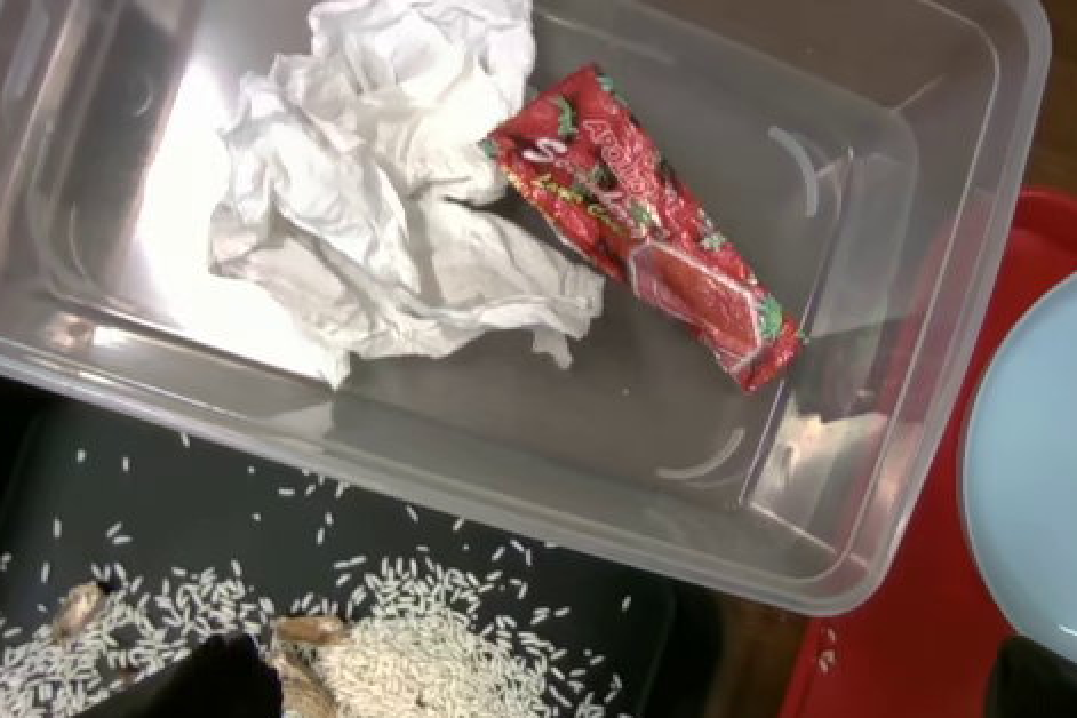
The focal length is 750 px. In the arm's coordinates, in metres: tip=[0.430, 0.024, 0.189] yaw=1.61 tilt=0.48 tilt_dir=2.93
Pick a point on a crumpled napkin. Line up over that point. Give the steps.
Crumpled napkin: pixel (392, 195)
Going straight down, the gripper lands at: (580, 549)
Offset right in the image ~ -0.058 m
Offset up in the image ~ 0.104 m
Image right, in the arm's axes = (cos(yaw), sin(yaw)) = (cos(1.61), sin(1.61)) = (-0.039, 0.999)
Image up, in the arm's axes = (-sin(yaw), cos(yaw)) = (-0.999, -0.039)
Move = offset right * image right + offset up * image up = -0.058 * (-0.039, 0.999) + 0.104 * (-0.999, -0.039) = (-0.102, -0.062) m
Target = tip + move = (0.430, 0.024) + (-0.102, -0.062) = (0.328, -0.038) m
Distance to move = sqrt((-0.102)**2 + (-0.062)**2) = 0.119 m
Already lined up (within 0.02 m)? 0.119 >= 0.02, so no
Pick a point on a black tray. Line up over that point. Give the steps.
Black tray: pixel (655, 664)
Going straight down, the gripper lands at: (580, 549)
Offset right in the image ~ 0.038 m
Offset up in the image ~ -0.065 m
Image right, in the arm's axes = (cos(yaw), sin(yaw)) = (cos(1.61), sin(1.61)) = (-0.039, 0.999)
Image up, in the arm's axes = (-sin(yaw), cos(yaw)) = (-0.999, -0.039)
Move = offset right * image right + offset up * image up = 0.038 * (-0.039, 0.999) + (-0.065) * (-0.999, -0.039) = (0.063, 0.040) m
Target = tip + move = (0.430, 0.024) + (0.063, 0.040) = (0.493, 0.064) m
Distance to move = sqrt(0.063**2 + 0.040**2) = 0.075 m
Already lined up (within 0.02 m)? 0.075 >= 0.02, so no
